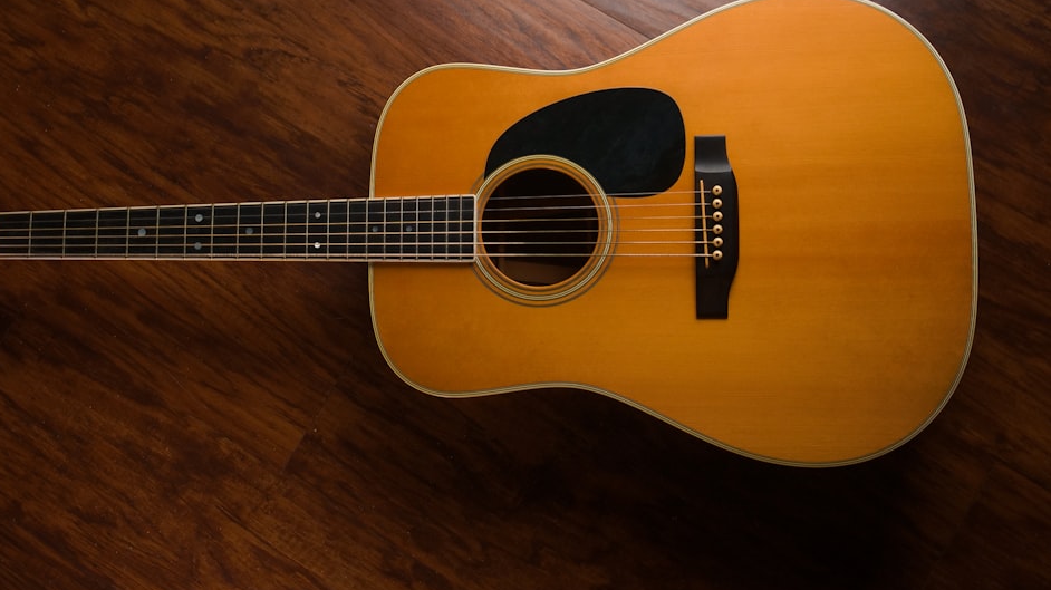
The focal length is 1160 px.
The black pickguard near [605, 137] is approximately 8.6 centimetres in width.
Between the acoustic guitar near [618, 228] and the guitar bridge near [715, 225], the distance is 8.1 centimetres.
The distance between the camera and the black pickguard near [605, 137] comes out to 100.6 centimetres.
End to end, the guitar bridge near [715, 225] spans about 15.2 centimetres.
